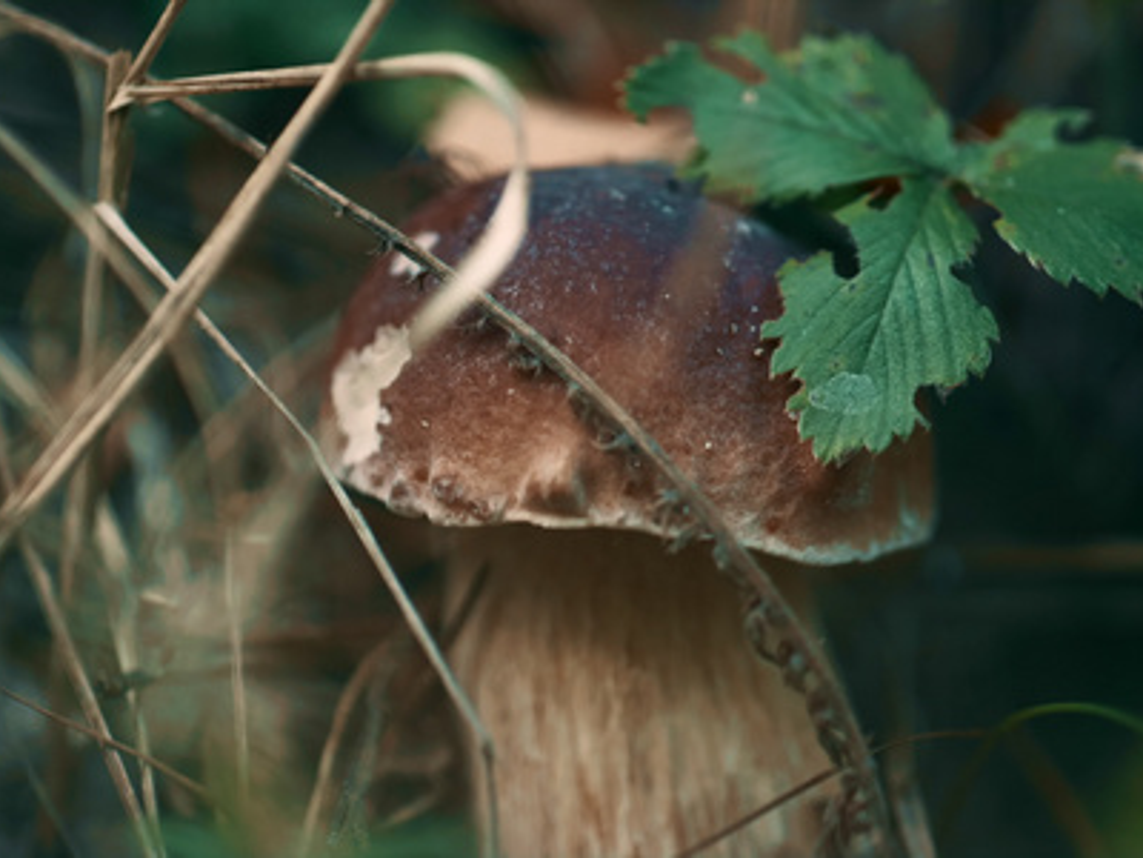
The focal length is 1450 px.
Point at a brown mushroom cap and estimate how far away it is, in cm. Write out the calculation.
Pixel: (638, 344)
Edges: (347, 321), (930, 453)
Size in pixels = sqrt((930 - 347)^2 + (453 - 321)^2) = 598 px
True size ≈ 7.5 cm
Distance from the camera = focal length * true size / size in pixels = 1450 * 7.5 / 598 = 18.2 cm
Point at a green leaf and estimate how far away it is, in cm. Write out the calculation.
Pixel: (801, 115)
Edges: (627, 95), (950, 135)
Size in pixels = sqrt((950 - 627)^2 + (135 - 95)^2) = 325 px
True size ≈ 4.6 cm
Distance from the camera = focal length * true size / size in pixels = 1450 * 4.6 / 325 = 20.5 cm
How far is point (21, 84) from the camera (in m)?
0.278
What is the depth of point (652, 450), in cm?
17.2
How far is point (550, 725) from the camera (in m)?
0.206
